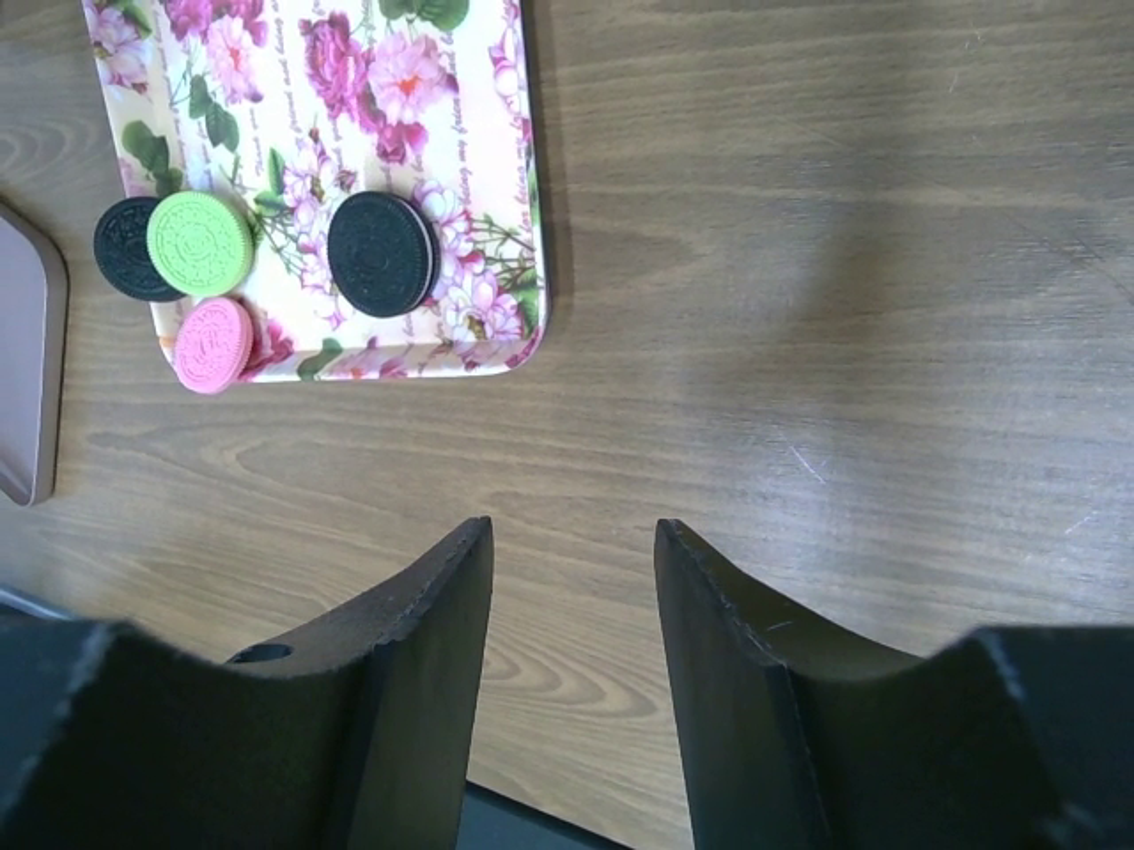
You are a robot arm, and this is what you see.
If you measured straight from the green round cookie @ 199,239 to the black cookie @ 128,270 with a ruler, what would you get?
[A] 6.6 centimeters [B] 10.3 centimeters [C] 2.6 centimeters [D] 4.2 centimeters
[D] 4.2 centimeters

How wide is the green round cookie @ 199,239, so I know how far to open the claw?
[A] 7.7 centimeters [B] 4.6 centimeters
[B] 4.6 centimeters

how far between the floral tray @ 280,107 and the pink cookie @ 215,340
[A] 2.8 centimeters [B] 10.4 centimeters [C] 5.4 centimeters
[B] 10.4 centimeters

